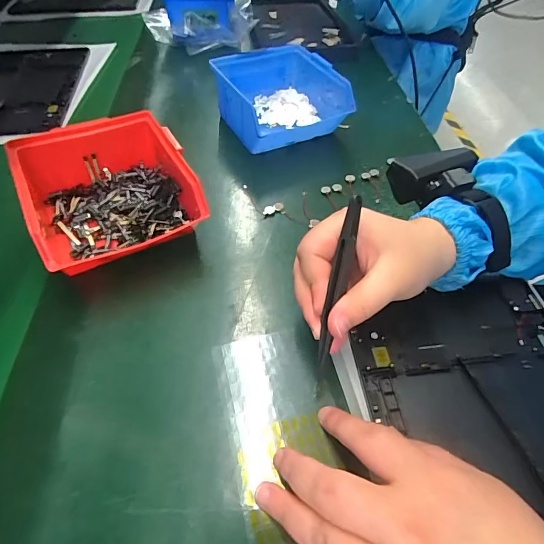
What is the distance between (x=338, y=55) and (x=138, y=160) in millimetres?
352

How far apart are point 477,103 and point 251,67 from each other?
1935 millimetres

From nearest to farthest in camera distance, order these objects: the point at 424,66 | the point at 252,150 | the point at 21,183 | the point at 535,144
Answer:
the point at 21,183, the point at 535,144, the point at 252,150, the point at 424,66

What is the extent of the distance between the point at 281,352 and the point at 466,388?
0.13 m

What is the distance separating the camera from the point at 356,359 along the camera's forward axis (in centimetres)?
26.9

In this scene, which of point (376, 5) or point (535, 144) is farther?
point (376, 5)

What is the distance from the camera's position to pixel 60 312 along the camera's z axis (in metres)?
0.29

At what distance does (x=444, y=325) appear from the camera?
0.28 m

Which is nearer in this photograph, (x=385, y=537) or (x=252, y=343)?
(x=385, y=537)

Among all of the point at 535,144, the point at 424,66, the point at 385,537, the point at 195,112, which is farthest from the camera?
the point at 424,66

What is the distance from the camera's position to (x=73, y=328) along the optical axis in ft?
0.93

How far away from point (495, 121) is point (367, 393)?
2.22 m

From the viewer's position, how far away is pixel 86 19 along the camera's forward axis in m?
0.68

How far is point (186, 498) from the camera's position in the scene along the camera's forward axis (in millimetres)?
223

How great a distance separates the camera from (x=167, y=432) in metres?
0.24

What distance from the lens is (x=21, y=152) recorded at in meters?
0.31

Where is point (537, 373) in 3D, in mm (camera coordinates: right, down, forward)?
(184, 69, 265)

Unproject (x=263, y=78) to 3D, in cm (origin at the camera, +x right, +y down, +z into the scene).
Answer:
(-1.0, -24.3, 46.3)

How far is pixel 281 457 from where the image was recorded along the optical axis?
0.746ft

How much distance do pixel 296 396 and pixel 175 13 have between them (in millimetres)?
573

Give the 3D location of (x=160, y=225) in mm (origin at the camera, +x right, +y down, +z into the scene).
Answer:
(-95, -41, 330)

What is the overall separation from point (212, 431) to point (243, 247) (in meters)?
0.15

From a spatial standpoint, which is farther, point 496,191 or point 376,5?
point 376,5
